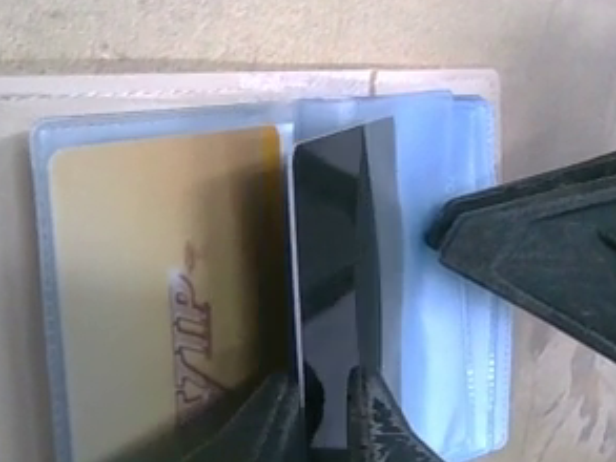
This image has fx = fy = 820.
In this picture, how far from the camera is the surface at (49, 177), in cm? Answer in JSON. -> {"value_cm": 12.3}
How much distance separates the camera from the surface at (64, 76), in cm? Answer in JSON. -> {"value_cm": 12.6}
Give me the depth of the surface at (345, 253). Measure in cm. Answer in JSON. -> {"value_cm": 15.5}
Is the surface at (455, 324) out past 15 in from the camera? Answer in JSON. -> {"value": false}
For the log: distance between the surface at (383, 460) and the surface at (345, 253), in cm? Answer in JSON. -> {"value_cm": 6.3}
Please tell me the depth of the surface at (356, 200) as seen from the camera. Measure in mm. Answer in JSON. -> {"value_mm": 156}
